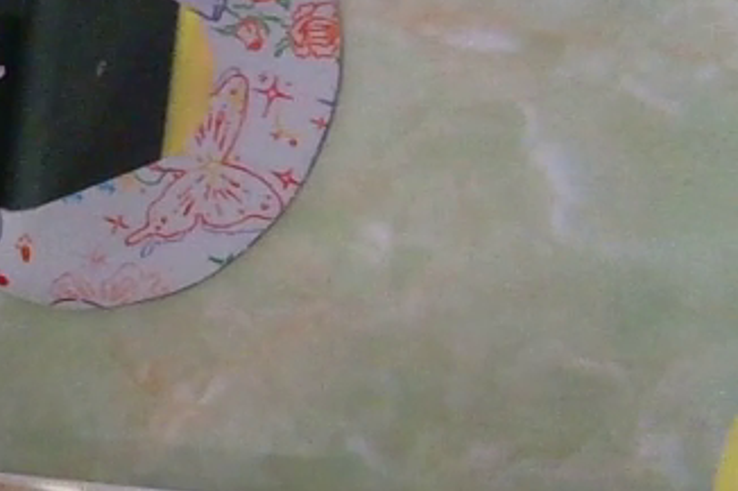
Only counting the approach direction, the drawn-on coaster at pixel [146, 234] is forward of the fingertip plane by 0.18 meters.
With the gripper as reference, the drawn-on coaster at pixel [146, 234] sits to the left.
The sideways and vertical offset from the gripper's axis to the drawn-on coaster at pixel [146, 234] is 0.04 meters left and 0.09 meters down.
